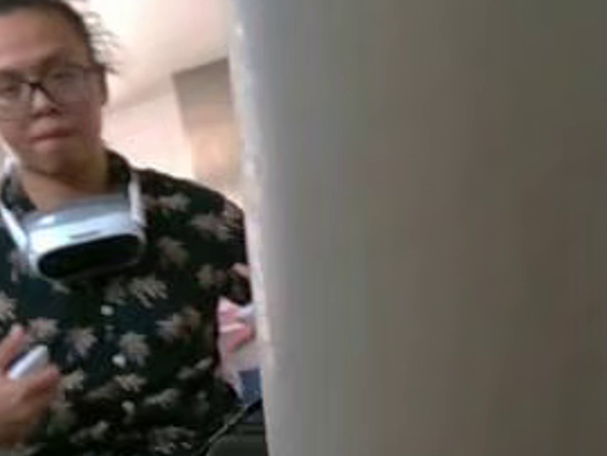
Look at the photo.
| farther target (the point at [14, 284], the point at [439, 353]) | the point at [14, 284] |
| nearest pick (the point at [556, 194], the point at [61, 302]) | the point at [556, 194] |
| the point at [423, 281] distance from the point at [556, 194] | 0.01 m |
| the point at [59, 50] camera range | 1.06 m |
